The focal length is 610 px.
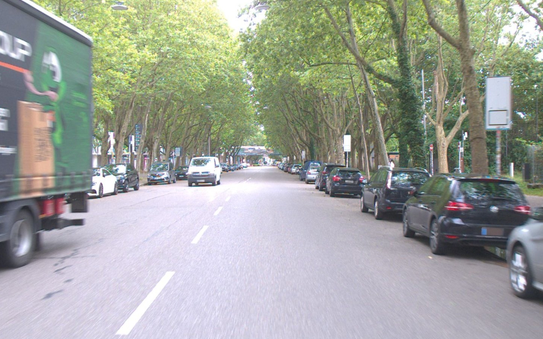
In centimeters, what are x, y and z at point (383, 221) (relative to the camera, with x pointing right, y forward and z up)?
(313, 1691, -138)

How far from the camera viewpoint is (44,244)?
9819 mm

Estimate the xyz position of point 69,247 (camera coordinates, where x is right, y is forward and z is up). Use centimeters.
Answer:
(-368, 1117, -135)

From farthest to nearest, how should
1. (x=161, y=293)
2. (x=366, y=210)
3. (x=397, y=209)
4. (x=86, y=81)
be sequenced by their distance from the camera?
(x=366, y=210)
(x=397, y=209)
(x=86, y=81)
(x=161, y=293)

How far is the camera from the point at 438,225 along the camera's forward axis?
11109 mm

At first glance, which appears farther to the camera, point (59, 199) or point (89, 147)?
point (89, 147)

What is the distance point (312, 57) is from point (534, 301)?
3156 centimetres

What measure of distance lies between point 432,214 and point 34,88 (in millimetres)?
7316

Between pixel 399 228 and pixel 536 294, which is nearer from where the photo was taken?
pixel 536 294

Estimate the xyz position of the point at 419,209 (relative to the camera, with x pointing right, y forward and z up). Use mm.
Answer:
(3089, 12633, -799)

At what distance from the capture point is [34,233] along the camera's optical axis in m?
9.82

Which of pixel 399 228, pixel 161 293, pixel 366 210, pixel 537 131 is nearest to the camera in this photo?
pixel 161 293

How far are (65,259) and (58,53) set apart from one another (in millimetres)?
3258

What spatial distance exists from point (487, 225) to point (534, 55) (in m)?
40.0

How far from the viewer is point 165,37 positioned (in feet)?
140

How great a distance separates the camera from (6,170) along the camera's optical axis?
27.5ft

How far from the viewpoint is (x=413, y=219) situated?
522 inches

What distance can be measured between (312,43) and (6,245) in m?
28.8

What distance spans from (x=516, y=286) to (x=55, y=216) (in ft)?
26.8

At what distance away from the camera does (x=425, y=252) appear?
36.4ft

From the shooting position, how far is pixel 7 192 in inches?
331

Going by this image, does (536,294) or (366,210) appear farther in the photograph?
(366,210)

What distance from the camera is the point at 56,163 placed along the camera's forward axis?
10115 mm
